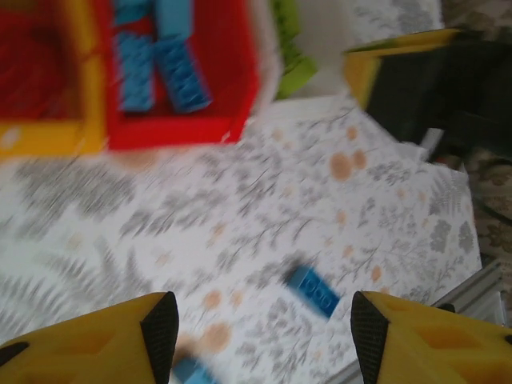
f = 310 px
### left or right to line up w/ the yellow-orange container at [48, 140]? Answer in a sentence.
With the gripper as reference, the yellow-orange container at [48, 140] sits to the left.

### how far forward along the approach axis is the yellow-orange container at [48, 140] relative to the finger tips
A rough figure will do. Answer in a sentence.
Measured along the approach axis, the fingertips are short of the yellow-orange container at [48, 140] by 138 millimetres.

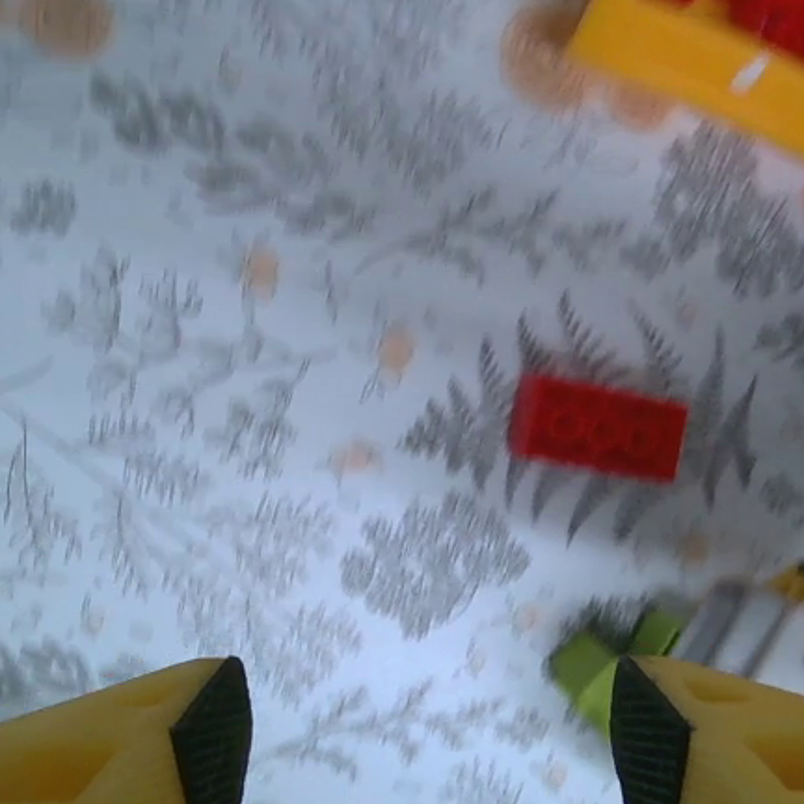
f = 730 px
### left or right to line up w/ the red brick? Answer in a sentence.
With the gripper as reference, the red brick sits to the right.

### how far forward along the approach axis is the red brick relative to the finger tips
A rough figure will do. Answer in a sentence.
Measured along the approach axis, the fingertips are short of the red brick by 179 millimetres.

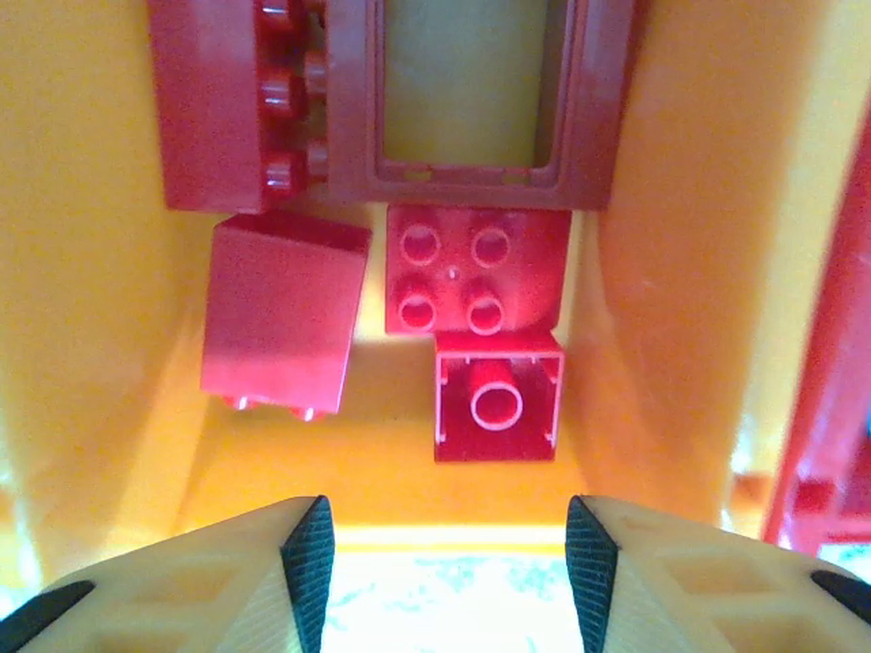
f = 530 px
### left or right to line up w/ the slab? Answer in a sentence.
With the gripper as reference, the slab sits to the left.

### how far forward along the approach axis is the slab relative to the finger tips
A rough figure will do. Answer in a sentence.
Measured along the approach axis, the fingertips are short of the slab by 33 millimetres.

